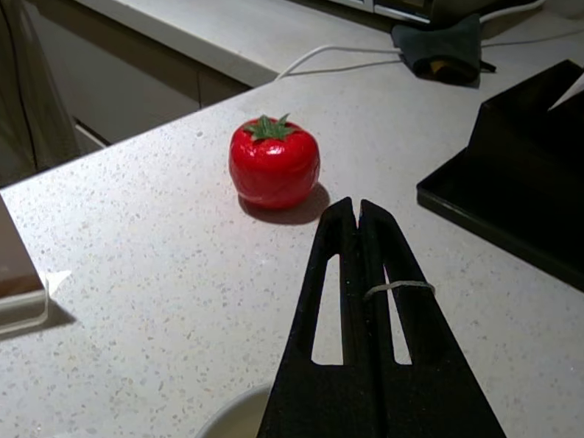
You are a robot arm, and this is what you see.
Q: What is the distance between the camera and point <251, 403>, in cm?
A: 18.0 centimetres
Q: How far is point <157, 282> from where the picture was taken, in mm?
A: 349 millimetres
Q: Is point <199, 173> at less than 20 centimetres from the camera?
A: no
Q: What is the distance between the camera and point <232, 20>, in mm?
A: 754 millimetres
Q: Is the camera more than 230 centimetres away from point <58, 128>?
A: no
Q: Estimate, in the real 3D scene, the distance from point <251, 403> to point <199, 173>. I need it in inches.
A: 11.9 inches
